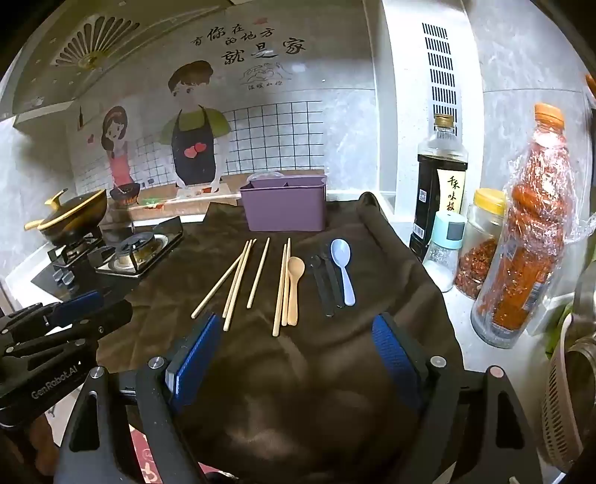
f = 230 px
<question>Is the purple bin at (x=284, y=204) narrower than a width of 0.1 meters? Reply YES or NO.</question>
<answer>NO.</answer>
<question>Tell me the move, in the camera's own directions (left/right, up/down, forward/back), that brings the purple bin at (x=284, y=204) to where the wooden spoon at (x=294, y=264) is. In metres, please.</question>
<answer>right: 0.023 / down: 0.122 / back: 0.091</answer>
